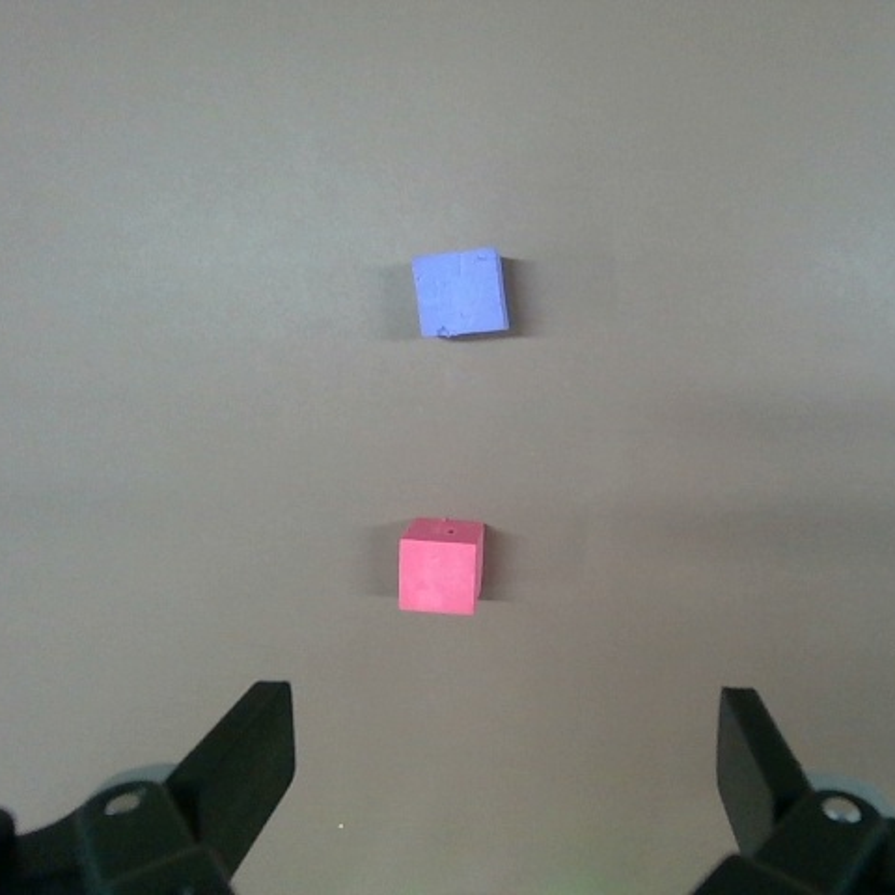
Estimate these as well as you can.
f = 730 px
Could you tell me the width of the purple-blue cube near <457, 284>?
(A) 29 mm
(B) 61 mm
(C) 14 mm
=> (B) 61 mm
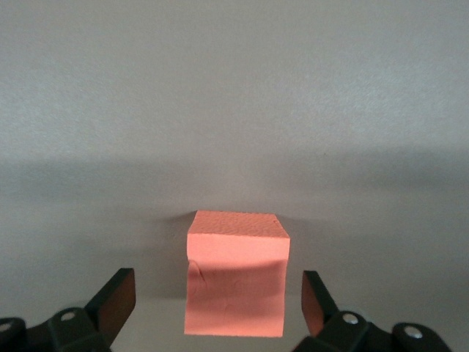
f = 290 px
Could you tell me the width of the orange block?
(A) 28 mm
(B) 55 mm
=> (B) 55 mm
